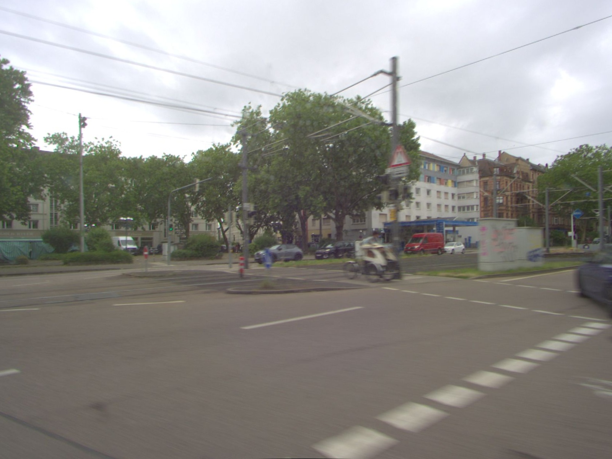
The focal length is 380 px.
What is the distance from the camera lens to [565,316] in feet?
24.6

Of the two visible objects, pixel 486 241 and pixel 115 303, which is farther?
pixel 486 241

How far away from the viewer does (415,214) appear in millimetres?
77552

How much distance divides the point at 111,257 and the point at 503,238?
92.7 feet

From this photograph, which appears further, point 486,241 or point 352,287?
point 486,241

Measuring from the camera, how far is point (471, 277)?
1364 cm

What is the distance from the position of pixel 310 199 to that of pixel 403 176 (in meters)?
29.4

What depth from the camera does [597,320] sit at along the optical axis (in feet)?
23.5

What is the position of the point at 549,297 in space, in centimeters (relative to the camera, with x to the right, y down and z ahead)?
(633, 171, 979)

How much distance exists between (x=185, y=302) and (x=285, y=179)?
46.4 metres

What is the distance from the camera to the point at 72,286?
12.4 m

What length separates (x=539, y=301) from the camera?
916cm

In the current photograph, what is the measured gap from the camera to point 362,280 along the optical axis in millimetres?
12719

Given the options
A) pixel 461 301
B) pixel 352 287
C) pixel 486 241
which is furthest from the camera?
pixel 486 241

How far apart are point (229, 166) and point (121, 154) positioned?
16567 millimetres

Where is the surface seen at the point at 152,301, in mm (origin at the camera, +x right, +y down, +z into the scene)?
(-3687, 1657, 8941)

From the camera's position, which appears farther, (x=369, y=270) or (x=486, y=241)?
(x=486, y=241)

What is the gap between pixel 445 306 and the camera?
839 cm

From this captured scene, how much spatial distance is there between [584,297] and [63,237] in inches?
1873

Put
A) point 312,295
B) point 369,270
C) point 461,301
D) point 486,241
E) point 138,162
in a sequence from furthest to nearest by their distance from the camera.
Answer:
point 138,162 → point 486,241 → point 369,270 → point 312,295 → point 461,301

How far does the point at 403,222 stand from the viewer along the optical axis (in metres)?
67.4

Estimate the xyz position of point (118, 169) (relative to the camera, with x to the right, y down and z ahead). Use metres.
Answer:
(-27.46, -8.39, 54.90)

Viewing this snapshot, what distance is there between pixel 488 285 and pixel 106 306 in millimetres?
10945
